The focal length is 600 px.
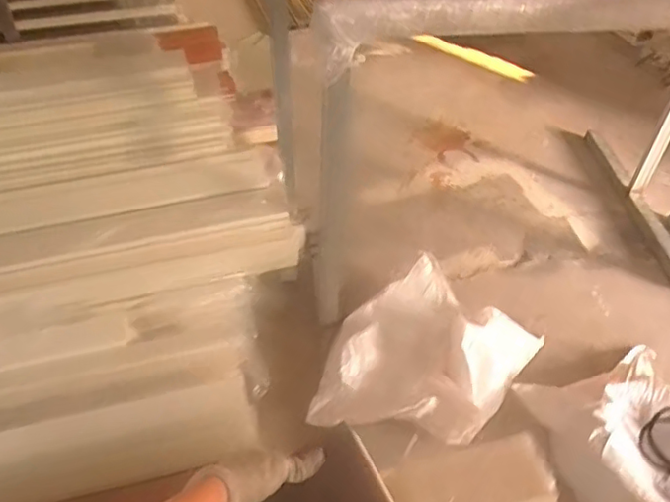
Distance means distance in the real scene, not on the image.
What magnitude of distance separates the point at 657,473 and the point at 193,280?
111.3 centimetres

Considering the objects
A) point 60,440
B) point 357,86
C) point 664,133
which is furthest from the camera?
point 357,86

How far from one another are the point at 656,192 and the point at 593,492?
3.810 feet

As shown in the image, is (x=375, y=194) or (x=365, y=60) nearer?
(x=375, y=194)

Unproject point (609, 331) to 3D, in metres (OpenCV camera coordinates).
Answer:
(0.751, 0.221, 1.647)

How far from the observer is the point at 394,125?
2212mm

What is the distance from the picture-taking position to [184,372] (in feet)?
4.439

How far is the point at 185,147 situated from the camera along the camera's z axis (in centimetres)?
152.0

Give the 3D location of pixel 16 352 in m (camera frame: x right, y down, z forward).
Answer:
(-0.706, 0.225, 1.325)

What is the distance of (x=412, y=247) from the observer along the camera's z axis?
6.245 feet

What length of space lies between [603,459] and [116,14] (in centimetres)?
181.4

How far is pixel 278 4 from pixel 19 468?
3.758ft

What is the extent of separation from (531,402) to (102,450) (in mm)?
967

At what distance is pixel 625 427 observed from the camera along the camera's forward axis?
1339mm

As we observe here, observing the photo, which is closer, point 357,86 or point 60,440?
point 60,440

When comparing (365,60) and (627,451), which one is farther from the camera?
(365,60)

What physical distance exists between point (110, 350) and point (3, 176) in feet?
2.141

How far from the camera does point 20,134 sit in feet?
5.189

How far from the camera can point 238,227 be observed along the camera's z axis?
133.7cm

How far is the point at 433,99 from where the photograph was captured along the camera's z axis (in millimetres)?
2355

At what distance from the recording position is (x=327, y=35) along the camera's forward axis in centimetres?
96.3

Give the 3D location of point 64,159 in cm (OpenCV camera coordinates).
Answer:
(-72.4, -24.5, 160.3)

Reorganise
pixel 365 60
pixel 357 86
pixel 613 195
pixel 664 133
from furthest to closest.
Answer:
1. pixel 365 60
2. pixel 357 86
3. pixel 613 195
4. pixel 664 133
